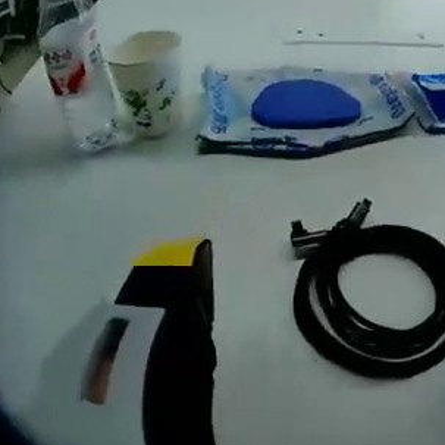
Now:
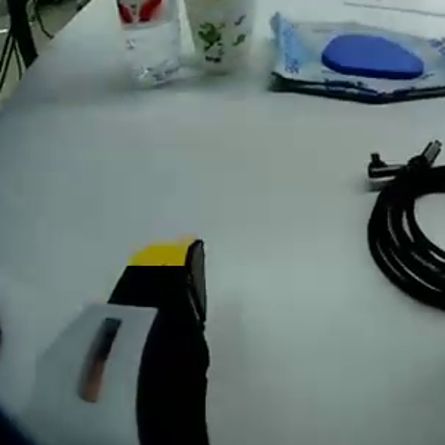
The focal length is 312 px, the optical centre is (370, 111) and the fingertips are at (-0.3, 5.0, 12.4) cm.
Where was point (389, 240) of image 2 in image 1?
[313, 313]
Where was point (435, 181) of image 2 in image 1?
[365, 243]
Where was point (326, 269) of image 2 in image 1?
[254, 342]
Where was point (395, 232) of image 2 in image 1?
[320, 303]
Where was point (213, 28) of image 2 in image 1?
[138, 95]
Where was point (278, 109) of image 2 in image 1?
[205, 174]
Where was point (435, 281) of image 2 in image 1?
[367, 350]
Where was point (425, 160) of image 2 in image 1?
[351, 223]
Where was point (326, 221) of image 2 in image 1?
[251, 292]
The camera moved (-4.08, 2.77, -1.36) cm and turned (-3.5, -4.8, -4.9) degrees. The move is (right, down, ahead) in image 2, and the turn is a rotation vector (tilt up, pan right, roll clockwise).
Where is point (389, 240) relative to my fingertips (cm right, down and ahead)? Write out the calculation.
Same point in image 1: (313, 313)
Lens distortion: too large to triangulate
Estimated depth ≈ 17.4 cm
Right of the camera ≈ 1.2 cm
Down from the camera ≈ 7.6 cm
From the fingertips = (right, down, depth) − fingertips = (1.2, 7.6, 17.4) − (-0.3, 5.0, 12.4) = (1.5, 2.6, 5.0) cm
Between the fingers? no
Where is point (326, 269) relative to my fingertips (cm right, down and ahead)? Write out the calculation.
Same point in image 1: (254, 342)
Lens distortion: too large to triangulate
Estimated depth ≈ 16.1 cm
Right of the camera ≈ -2.5 cm
Down from the camera ≈ 9.0 cm
From the fingertips = (right, down, depth) − fingertips = (-2.5, 9.0, 16.1) − (-0.3, 5.0, 12.4) = (-2.2, 4.0, 3.7) cm
Between the fingers? no
